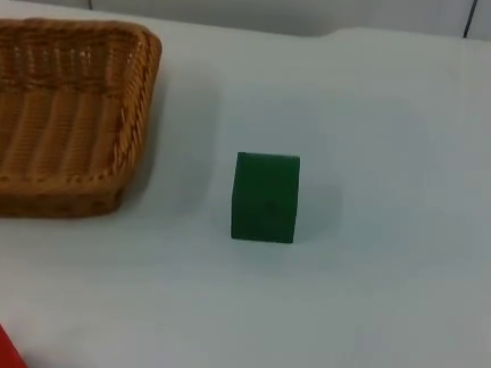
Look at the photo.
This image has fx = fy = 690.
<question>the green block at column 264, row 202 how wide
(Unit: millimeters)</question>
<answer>approximately 47 mm</answer>
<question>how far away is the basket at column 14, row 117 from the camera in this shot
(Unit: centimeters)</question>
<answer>approximately 60.9 cm</answer>
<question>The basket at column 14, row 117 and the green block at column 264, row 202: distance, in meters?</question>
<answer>approximately 0.254 m</answer>
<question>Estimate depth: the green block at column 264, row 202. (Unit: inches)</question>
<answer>approximately 19.7 in</answer>
